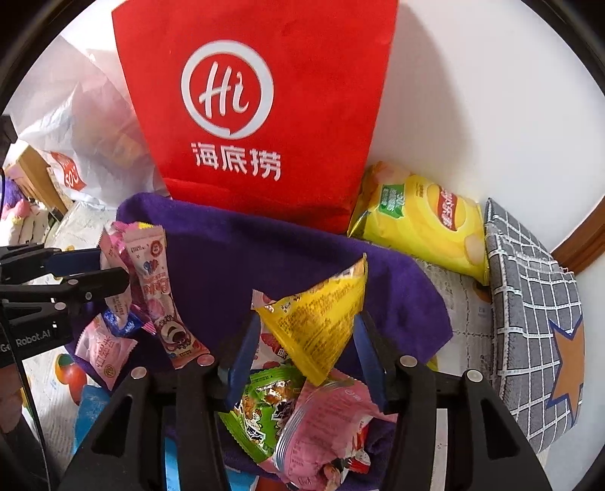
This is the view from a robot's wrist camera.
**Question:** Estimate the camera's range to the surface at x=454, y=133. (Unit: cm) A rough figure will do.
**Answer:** 20 centimetres

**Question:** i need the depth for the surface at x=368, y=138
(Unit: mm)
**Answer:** 138 millimetres

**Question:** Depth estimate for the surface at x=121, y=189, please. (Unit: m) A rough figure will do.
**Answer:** 0.22 metres

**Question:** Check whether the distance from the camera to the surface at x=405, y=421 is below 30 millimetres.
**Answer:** No

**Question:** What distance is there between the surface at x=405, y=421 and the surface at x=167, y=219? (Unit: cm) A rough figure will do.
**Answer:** 28 centimetres

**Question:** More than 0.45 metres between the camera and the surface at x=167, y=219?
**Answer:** No

